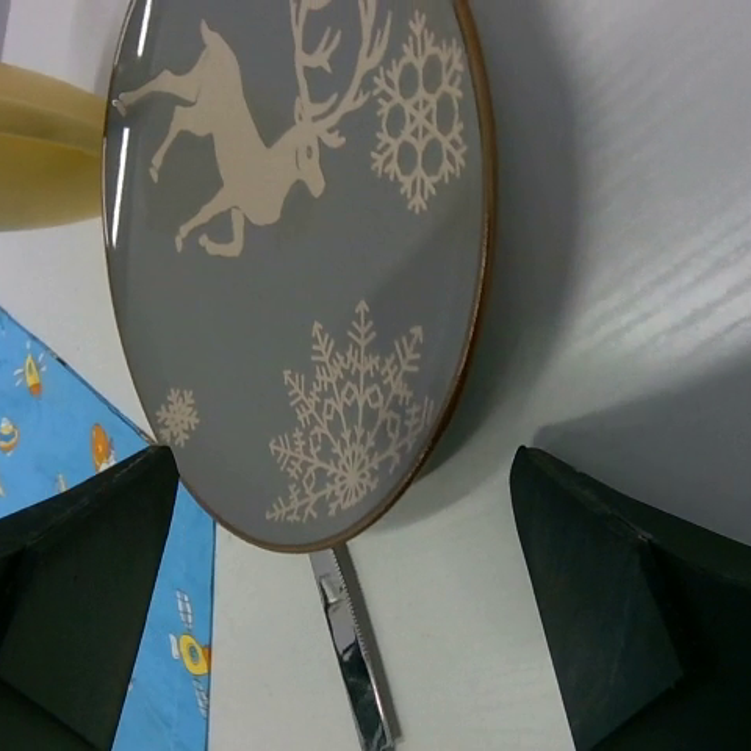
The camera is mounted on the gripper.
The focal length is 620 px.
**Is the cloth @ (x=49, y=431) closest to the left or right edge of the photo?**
Left

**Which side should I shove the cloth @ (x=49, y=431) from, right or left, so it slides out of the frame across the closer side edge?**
Right

